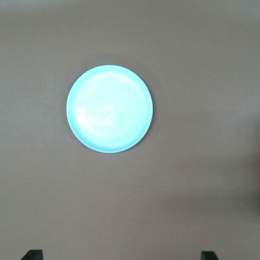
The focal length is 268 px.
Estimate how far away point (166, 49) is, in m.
0.57
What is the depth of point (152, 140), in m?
0.60
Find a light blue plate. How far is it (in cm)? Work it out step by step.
Location: (109, 108)
Edges: (109, 65), (109, 152)
Apparent span = 152 − 65 = 87 px
True span ≈ 18.6 cm
Depth = focal length × true span ÷ apparent span = 268 × 18.6 ÷ 87 = 57.3 cm
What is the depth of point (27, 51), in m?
0.58
